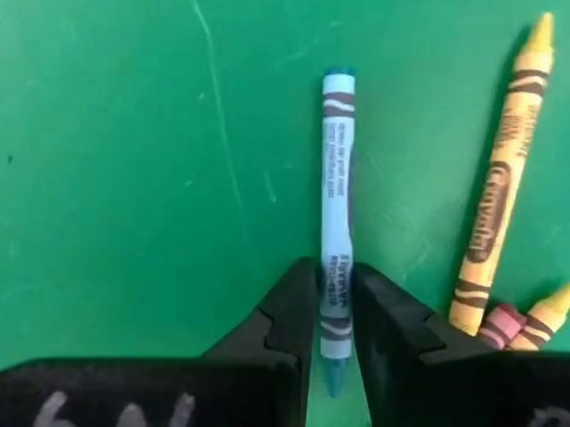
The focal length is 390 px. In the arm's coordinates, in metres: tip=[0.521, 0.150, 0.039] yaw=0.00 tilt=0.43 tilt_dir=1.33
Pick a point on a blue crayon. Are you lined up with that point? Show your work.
Blue crayon: pixel (336, 178)
Going straight down, the gripper lands at: (328, 281)
Error right in the picture ≈ 0.000 m
Error up in the picture ≈ 0.028 m
Picture right, in the arm's axes = (cos(yaw), sin(yaw)) = (cos(0.00), sin(0.00)) = (1.000, 0.000)
Picture up, in the arm's axes = (-sin(yaw), cos(yaw)) = (0.000, 1.000)
Move = error right · picture right + error up · picture up = 0.000 · (1.000, 0.000) + 0.028 · (0.000, 1.000) = (0.000, 0.028) m
Goal = tip + move = (0.521, 0.150) + (0.000, 0.028) = (0.521, 0.178) m
Length of the move = √(0.000² + 0.028²) = 0.028 m
Lined up (within 0.02 m)? 0.028 ≥ 0.02, so no
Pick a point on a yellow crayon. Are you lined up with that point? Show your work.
Yellow crayon: pixel (501, 178)
Going straight down, the gripper lands at: (328, 281)
Error right in the picture ≈ 0.046 m
Error up in the picture ≈ 0.029 m
Picture right, in the arm's axes = (cos(yaw), sin(yaw)) = (cos(0.00), sin(0.00)) = (1.000, 0.000)
Picture up, in the arm's axes = (-sin(yaw), cos(yaw)) = (0.000, 1.000)
Move = error right · picture right + error up · picture up = 0.046 · (1.000, 0.000) + 0.029 · (0.000, 1.000) = (0.046, 0.029) m
Goal = tip + move = (0.521, 0.150) + (0.046, 0.029) = (0.567, 0.179) m
Length of the move = √(0.046² + 0.029²) = 0.054 m
Lined up (within 0.02 m)? 0.054 ≥ 0.02, so no
